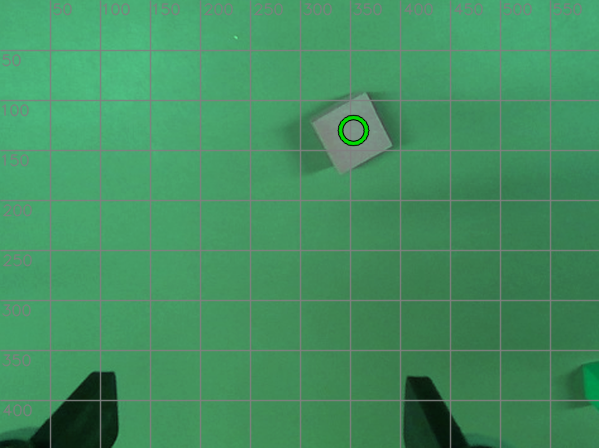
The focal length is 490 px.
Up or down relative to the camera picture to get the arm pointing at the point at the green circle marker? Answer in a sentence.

It has to go up to point at the point at the green circle marker.

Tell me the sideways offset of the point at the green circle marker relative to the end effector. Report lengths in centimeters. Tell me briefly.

Just about 6.9 centimetres right.

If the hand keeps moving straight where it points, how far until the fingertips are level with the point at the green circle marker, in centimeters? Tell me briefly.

32.4 centimetres or so.

